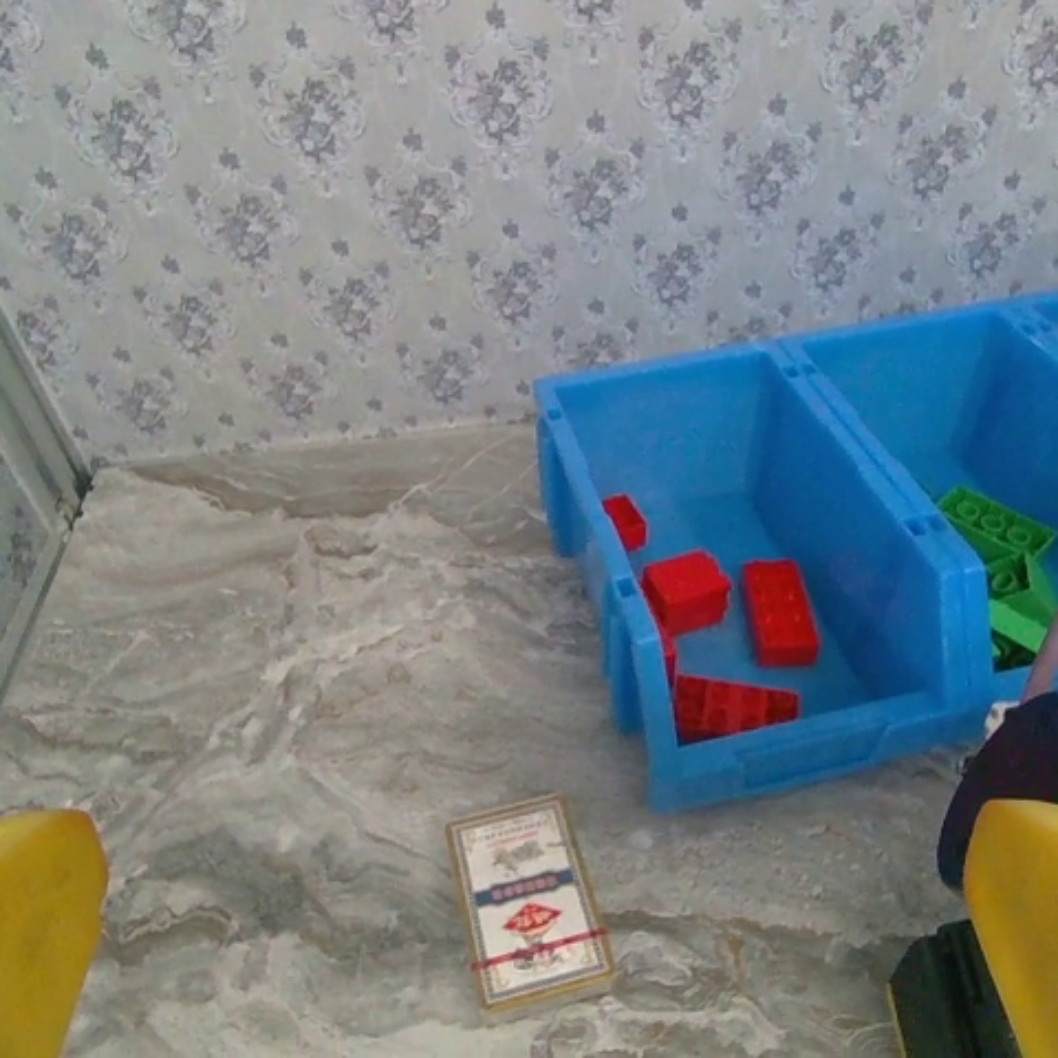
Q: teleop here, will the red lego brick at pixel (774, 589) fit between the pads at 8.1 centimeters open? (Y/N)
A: Y
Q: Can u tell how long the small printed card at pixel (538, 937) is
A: 8.7 centimeters
